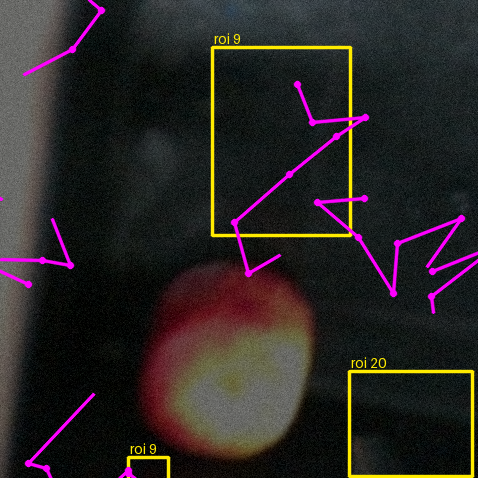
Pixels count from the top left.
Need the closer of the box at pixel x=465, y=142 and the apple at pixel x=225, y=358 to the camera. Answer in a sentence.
The apple is the nearer one.

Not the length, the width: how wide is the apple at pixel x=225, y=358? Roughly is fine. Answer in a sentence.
My estimate is 0.06 meters.

